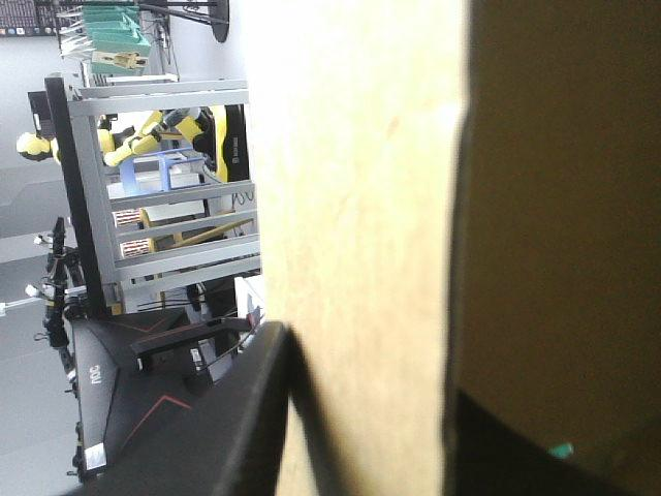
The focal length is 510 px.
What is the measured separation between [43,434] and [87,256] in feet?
6.656

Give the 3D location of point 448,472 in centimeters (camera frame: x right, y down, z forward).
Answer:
(1.5, 3.0, 6.2)

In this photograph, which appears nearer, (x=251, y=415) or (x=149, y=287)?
(x=251, y=415)

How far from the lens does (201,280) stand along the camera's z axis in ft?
10.781

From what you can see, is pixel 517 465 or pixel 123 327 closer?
pixel 517 465

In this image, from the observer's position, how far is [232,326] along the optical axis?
251.8 cm

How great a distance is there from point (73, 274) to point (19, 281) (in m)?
2.226

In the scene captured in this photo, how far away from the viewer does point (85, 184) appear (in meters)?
2.457

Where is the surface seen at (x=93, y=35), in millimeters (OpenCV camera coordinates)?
(-1834, -1476, 4068)

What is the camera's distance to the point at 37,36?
4608 millimetres

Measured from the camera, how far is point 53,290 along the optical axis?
3.001 m

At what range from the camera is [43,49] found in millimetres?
4648

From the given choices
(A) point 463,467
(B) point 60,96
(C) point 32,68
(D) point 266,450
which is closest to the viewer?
(A) point 463,467

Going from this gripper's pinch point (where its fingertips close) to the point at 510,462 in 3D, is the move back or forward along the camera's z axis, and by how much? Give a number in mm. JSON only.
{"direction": "back", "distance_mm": 56}

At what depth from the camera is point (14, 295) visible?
15.536 ft

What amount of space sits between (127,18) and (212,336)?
292.2cm

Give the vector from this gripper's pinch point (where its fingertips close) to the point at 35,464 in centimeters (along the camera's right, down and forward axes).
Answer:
(-204.3, 167.1, 350.3)

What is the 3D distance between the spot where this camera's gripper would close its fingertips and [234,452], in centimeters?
5.4

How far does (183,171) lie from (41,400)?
2.427 meters

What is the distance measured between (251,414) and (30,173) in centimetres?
552.9

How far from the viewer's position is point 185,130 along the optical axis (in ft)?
17.474

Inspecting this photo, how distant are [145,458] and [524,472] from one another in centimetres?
4.7

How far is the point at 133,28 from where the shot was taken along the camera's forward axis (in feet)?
13.637

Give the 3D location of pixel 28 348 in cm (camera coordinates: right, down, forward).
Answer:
(-256.1, 108.7, 444.1)

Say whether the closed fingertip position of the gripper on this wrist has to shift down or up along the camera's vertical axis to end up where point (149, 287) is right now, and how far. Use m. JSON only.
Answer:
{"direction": "down", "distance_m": 0.364}

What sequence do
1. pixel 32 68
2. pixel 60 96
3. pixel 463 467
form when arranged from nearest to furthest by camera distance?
pixel 463 467
pixel 60 96
pixel 32 68

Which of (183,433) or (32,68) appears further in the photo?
(32,68)
